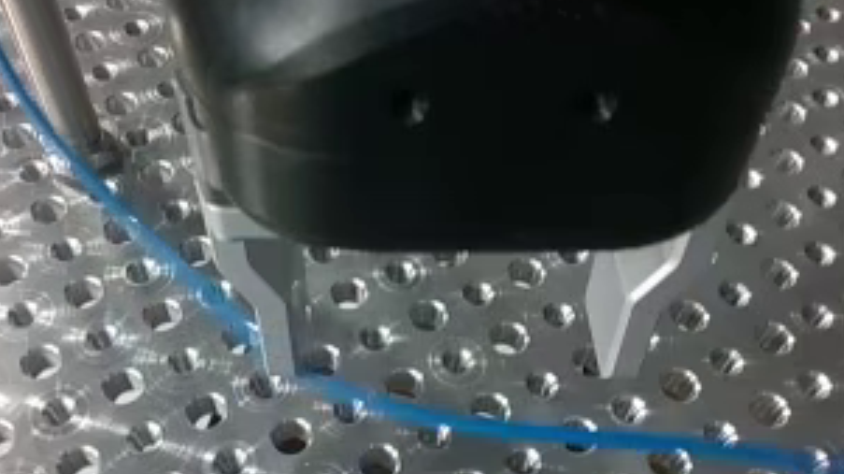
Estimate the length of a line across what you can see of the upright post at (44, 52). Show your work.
Physical span ≈ 1.0 cm
Opposite edges: (25, 59), (67, 45)
Span in pixels = sqrt((67 - 25)^2 + (59 - 45)^2) = 44 px
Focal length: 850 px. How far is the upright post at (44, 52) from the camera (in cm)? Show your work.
Distance from the camera = focal length * physical span / span in pixels = 850 * 1.0 / 44 = 19.3 cm
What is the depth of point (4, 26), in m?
0.254
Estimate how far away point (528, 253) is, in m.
0.215
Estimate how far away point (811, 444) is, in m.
0.191
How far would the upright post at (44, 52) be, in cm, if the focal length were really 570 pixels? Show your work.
Distance from the camera = focal length * physical span / span in pixels = 570 * 1.0 / 44 = 13.0 cm
